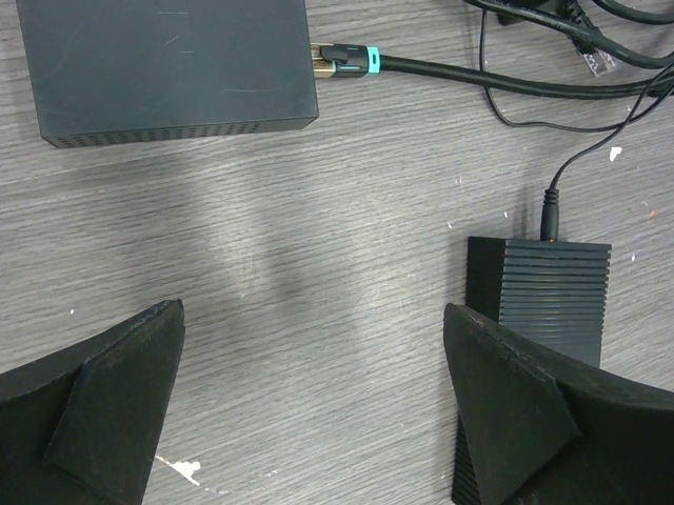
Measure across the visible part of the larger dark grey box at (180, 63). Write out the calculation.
Actual size ≈ 9.8 cm
Edges: (31, 74), (310, 54)
Size in pixels = √((310 − 31)² + (74 − 54)²) = 280 px
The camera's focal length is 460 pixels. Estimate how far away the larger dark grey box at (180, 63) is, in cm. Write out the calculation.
Distance = focal length × actual size ÷ size in pixels = 460 × 9.8 ÷ 280 = 16.1 cm
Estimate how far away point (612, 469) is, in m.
0.063
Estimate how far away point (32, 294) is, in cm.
17.5
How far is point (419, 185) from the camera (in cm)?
22.1
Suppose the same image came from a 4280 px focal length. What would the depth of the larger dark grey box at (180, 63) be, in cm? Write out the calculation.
Distance = focal length × actual size ÷ size in pixels = 4280 × 9.8 ÷ 280 = 149.8 cm
